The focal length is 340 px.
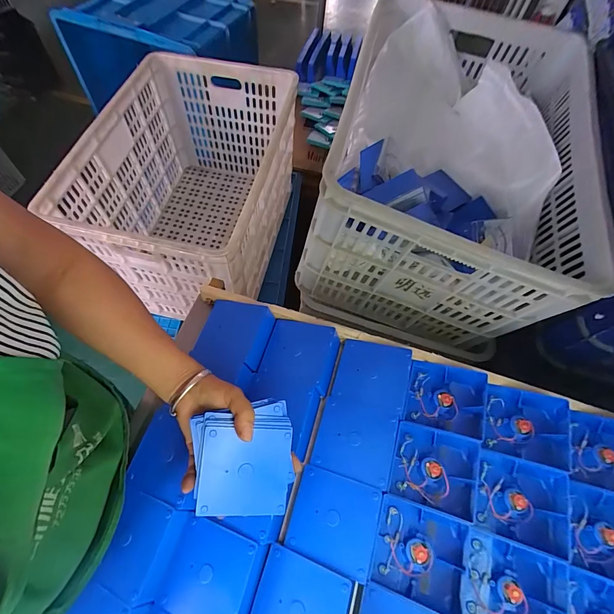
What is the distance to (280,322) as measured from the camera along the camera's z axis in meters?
0.513

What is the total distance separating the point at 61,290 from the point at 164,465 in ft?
0.781

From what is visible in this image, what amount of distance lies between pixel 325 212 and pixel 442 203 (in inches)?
10.99

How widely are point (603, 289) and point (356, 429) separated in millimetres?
365

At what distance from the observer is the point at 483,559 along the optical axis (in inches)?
16.15

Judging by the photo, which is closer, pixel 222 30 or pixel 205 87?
pixel 205 87

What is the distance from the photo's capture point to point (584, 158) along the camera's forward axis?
58.7 centimetres

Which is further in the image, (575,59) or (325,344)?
(575,59)

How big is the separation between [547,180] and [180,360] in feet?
2.231

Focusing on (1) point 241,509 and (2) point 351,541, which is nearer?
(1) point 241,509

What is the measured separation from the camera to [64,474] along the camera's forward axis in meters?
0.288

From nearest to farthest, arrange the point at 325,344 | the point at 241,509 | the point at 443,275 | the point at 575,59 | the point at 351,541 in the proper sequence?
the point at 241,509
the point at 351,541
the point at 325,344
the point at 443,275
the point at 575,59

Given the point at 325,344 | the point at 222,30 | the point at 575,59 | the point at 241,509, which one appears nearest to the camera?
the point at 241,509

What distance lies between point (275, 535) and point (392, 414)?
0.649ft

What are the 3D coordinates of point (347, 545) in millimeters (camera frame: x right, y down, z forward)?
(42, 259, 380)

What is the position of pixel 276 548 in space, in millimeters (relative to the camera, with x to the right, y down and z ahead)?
(-36, 273, 388)

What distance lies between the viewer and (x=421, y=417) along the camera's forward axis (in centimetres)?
47.5

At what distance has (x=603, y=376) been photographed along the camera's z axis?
1.922 feet

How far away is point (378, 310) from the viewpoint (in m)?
0.716

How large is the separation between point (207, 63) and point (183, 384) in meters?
0.857

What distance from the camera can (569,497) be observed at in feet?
1.458

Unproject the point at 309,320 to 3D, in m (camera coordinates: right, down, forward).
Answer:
(0.002, 0.019, 0.511)

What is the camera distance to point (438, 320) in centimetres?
66.6
